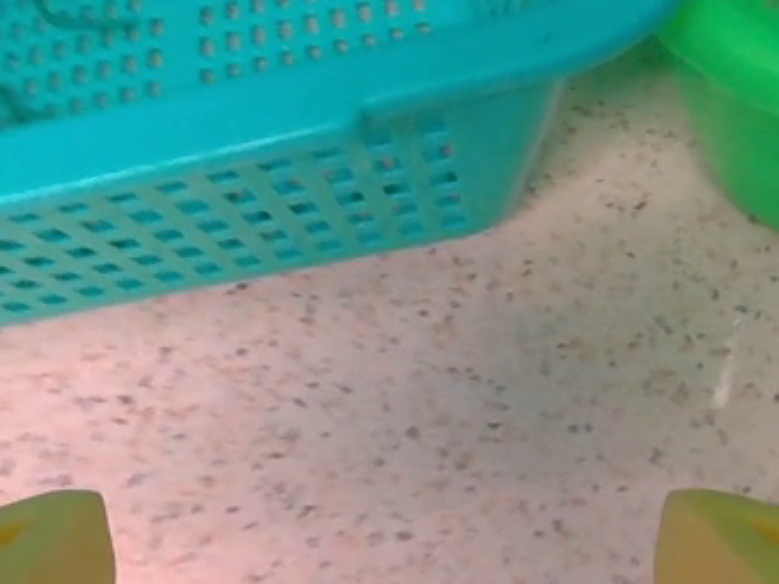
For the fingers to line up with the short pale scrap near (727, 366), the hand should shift 8.4 cm to the right.
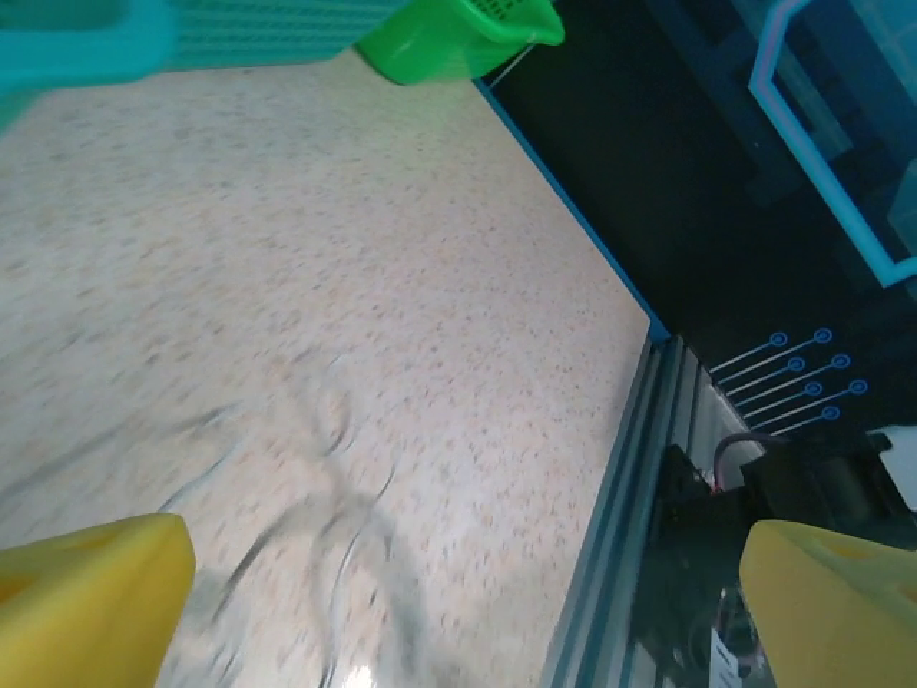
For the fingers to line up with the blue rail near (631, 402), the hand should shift 14.6 cm to the right.
